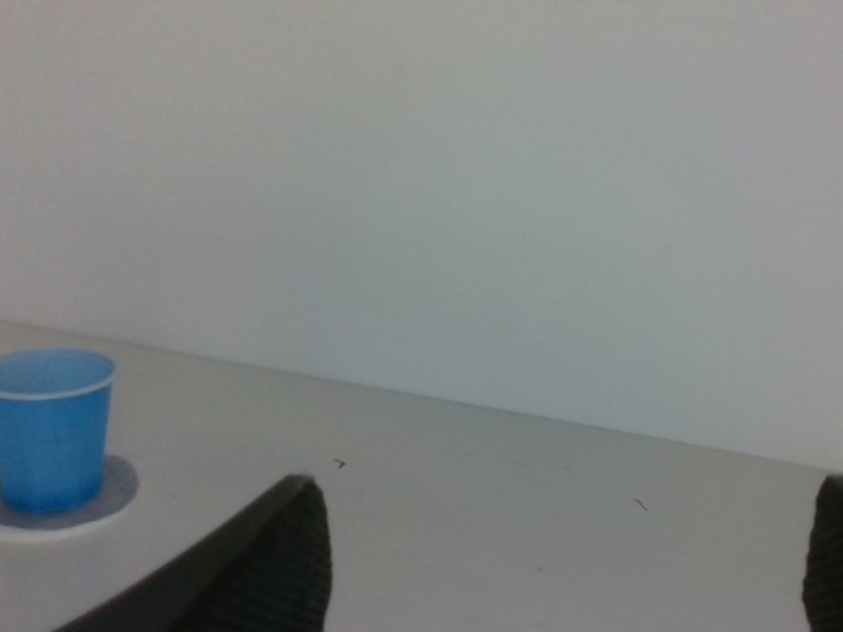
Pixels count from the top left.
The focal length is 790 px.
**Distance from the jaw tips to the cup along the approach axis, in m? A rough figure will do. Just the number.**
0.30

**Lateral offset direction of the cup relative to the TCP: left or right?**
left

